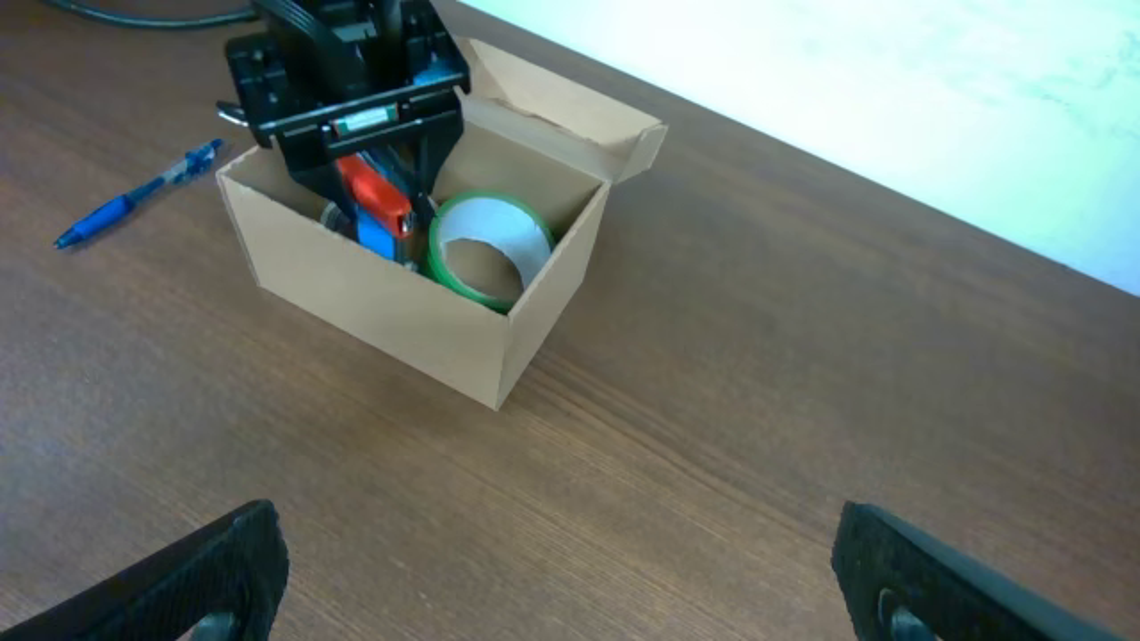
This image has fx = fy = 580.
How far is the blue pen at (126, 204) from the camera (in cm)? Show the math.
True size: about 13.8 cm
Opposite edges: (57, 246), (221, 147)
Apparent size = sqrt((221 - 57)^2 + (246 - 147)^2) = 192 px
Distance from the camera = focal length * true size / apparent size = 580 * 13.8 / 192 = 41.7 cm
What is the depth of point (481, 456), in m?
0.358
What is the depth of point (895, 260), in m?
0.537
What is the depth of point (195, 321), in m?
0.379
